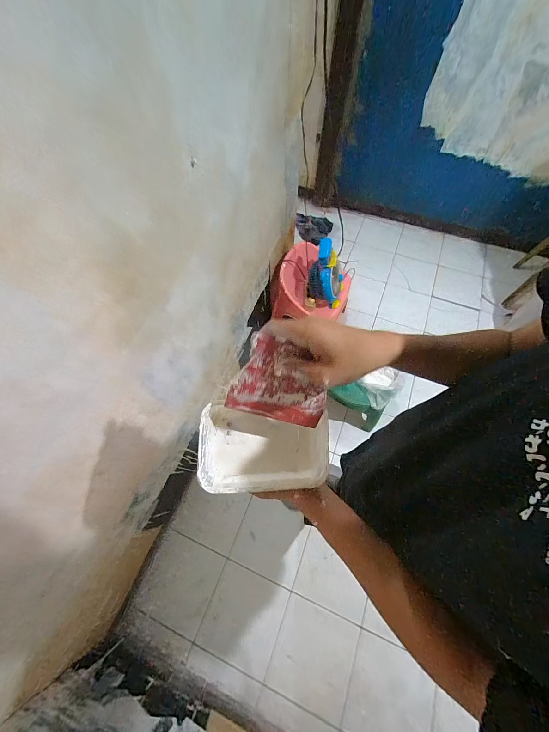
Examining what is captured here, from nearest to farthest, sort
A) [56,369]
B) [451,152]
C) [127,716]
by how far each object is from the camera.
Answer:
[56,369], [127,716], [451,152]

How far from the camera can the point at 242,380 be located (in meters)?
0.325

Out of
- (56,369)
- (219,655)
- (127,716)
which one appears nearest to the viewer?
(56,369)

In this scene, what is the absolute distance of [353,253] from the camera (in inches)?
73.39

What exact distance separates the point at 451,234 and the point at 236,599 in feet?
7.857

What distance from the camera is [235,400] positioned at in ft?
1.115

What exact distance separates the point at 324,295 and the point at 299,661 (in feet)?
4.882

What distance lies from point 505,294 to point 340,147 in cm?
129.3

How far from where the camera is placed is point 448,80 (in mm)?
1292

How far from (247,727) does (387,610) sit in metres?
1.085

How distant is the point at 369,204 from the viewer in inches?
73.88

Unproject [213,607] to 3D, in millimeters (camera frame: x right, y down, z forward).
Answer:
(-240, 954, 1067)

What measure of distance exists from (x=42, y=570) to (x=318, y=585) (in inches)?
38.58

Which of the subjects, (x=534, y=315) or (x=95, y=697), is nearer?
(x=95, y=697)

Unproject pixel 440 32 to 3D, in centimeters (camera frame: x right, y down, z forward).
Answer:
(70.8, -142.7, 115.7)

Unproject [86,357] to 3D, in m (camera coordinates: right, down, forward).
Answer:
(-0.346, -0.016, 0.498)

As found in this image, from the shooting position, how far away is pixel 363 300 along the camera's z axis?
167.3cm

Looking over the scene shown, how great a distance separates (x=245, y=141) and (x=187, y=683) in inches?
67.63

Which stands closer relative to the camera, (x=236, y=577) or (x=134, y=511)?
(x=134, y=511)

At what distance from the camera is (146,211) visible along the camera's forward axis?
19.78 inches

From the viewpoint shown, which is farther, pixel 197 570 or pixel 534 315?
pixel 534 315

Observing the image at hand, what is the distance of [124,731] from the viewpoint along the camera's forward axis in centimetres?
72.2

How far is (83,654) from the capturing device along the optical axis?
2.819 ft
